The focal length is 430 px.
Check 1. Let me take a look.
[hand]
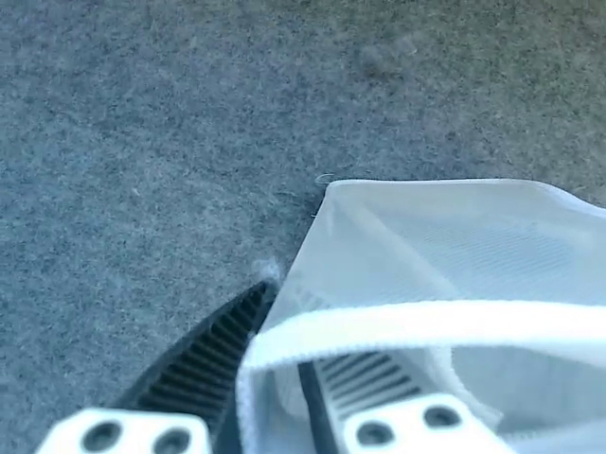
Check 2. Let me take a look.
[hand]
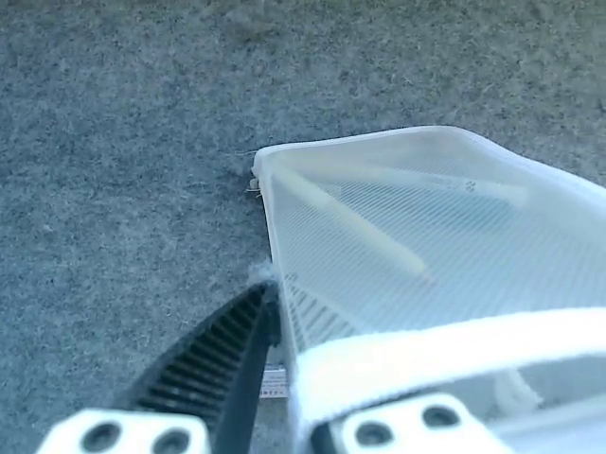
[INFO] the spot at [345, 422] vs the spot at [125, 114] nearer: The spot at [345, 422]
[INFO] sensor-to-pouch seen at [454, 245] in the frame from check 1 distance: 0.27m
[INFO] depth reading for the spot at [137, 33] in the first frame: 0.29m
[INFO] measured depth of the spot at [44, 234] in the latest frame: 0.27m
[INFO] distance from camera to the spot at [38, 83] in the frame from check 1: 0.28m
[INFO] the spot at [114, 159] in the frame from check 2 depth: 0.27m
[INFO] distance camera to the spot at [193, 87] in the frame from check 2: 0.28m
